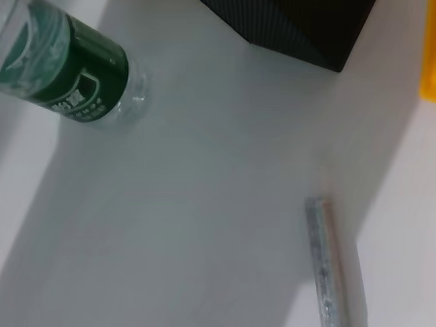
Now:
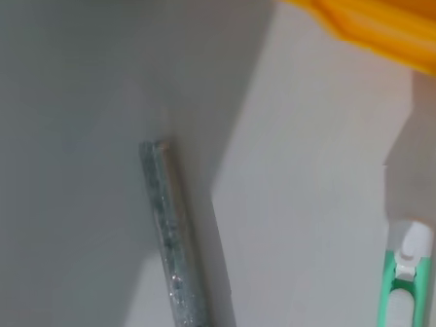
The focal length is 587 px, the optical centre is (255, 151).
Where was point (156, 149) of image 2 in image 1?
[318, 202]
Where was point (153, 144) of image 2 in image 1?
[316, 199]
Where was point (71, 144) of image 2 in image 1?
[251, 196]
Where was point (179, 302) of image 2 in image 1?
[328, 317]
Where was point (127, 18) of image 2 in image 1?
[301, 109]
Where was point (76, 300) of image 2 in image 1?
[245, 313]
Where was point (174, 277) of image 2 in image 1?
[325, 298]
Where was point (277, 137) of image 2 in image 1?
[411, 201]
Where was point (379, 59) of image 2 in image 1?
out of view
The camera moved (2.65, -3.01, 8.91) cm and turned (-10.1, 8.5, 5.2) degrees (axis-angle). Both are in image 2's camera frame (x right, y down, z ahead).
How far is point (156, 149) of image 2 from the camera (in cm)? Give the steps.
Match in image 1: (318, 202)
Lens distortion: small
Corrected for the turn = (318, 202) rotated by (10.1, -8.5, -5.2) degrees = (230, 96)
Shift in x = 230 - 156 = 74 px
Pixels from centre = 230 - 255 = -25 px
Depth = (focal length * move right - pixels from centre * move ahead) / shift = (587 * 2.65 - (-25) * 8.91) / 74 = (1555.55 - (-222.75)) / 74 = 1778.3 / 74 = 24.0 cm
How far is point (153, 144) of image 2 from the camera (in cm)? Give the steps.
Match in image 1: (316, 199)
Lens distortion: small
Corrected for the turn = (316, 199) rotated by (10.1, -8.5, -5.2) degrees = (228, 93)
Shift in x = 228 - 153 = 75 px
Pixels from centre = 228 - 255 = -27 px
Depth = (focal length * move right - pixels from centre * move ahead) / shift = (587 * 2.65 - (-27) * 8.91) / 75 = (1555.55 - (-240.57)) / 75 = 1796.12 / 75 = 23.9 cm
